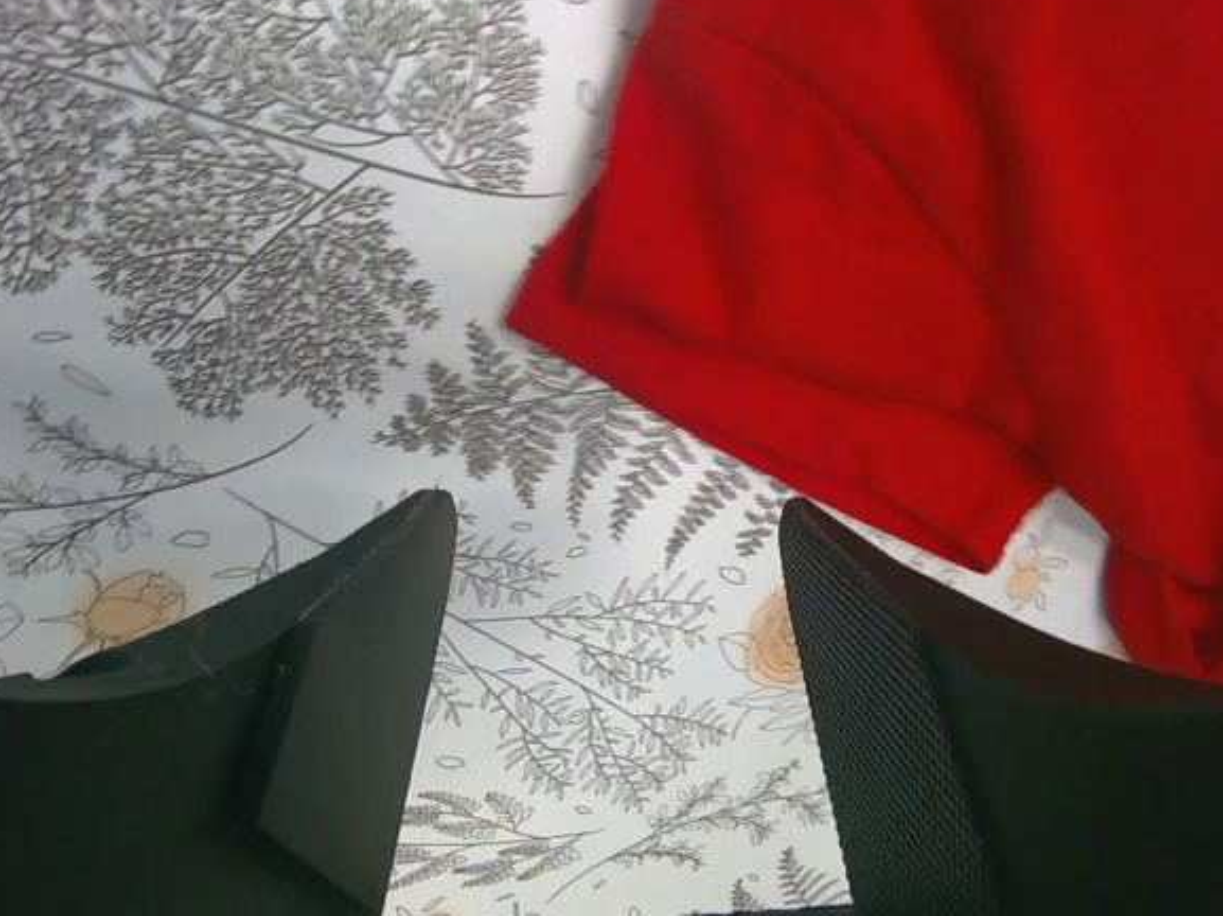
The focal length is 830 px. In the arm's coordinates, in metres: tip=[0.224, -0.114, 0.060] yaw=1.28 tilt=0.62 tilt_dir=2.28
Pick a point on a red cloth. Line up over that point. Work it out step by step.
Red cloth: pixel (942, 232)
Spot straight below the gripper: (540, 425)
Gap right in the image: about 0.087 m
Gap up in the image: about 0.043 m
Image right, in the arm's axes = (cos(yaw), sin(yaw)) = (cos(1.28), sin(1.28)) = (0.287, 0.958)
Image up, in the arm's axes = (-sin(yaw), cos(yaw)) = (-0.958, 0.287)
Move = gap right * image right + gap up * image up = 0.087 * (0.287, 0.958) + 0.043 * (-0.958, 0.287) = (-0.016, 0.096) m
New position = tip + move = (0.224, -0.114) + (-0.016, 0.096) = (0.208, -0.018) m
Length of the move = sqrt((-0.016)^2 + 0.096^2) = 0.097 m
Lined up already (within 0.02 m)? 0.097 >= 0.02, so no
